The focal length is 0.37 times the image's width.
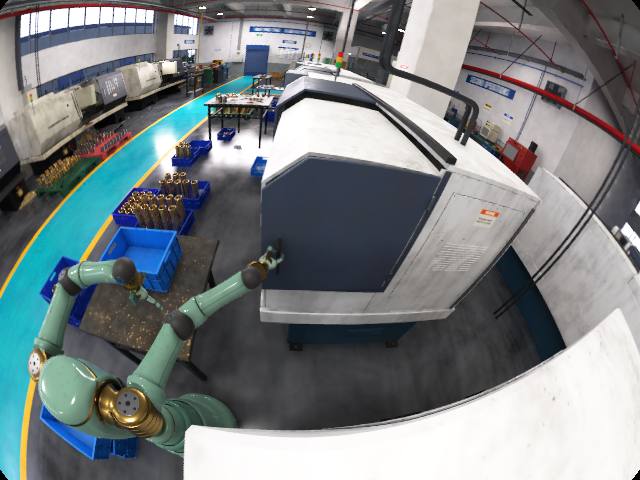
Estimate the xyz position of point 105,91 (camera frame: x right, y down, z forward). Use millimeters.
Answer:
(-5438, -3765, 3376)

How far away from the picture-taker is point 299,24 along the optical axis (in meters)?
10.310

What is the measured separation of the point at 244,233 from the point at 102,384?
216.6cm

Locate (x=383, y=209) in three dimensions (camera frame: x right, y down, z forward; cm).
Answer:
(20.6, -9.9, 74.6)

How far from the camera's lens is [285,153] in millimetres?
717

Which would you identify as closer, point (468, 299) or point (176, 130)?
point (468, 299)

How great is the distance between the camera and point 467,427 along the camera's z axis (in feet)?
0.487

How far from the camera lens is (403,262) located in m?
0.990

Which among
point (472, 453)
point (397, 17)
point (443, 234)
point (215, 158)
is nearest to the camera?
point (472, 453)

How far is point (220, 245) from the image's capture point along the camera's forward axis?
2208 mm

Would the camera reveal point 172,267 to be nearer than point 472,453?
No

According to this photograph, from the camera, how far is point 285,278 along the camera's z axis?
94.1cm

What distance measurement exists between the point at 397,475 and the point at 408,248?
2.855 feet

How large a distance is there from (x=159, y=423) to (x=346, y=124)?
113.3cm

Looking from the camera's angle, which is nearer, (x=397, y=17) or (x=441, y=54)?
(x=397, y=17)

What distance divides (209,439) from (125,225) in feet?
9.611

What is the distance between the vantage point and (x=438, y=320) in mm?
1992

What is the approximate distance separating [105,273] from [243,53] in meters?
16.781

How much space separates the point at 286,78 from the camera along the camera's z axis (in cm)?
187.3

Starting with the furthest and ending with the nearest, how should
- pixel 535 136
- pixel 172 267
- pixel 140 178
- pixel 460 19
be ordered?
pixel 535 136
pixel 140 178
pixel 460 19
pixel 172 267

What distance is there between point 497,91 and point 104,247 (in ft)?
33.622

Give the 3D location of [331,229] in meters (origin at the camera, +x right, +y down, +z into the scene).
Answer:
(0.038, -0.035, 0.781)

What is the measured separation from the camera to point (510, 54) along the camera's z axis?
13.224ft
